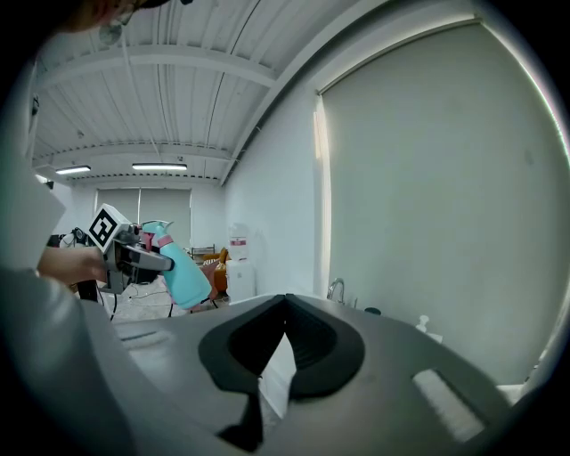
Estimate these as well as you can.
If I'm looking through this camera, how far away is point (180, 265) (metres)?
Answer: 0.20 m
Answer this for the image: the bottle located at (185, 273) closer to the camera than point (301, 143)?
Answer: yes
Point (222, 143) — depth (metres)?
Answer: 2.21 m
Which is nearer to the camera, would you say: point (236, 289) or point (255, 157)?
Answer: point (236, 289)
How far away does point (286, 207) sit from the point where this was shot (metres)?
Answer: 1.15 m
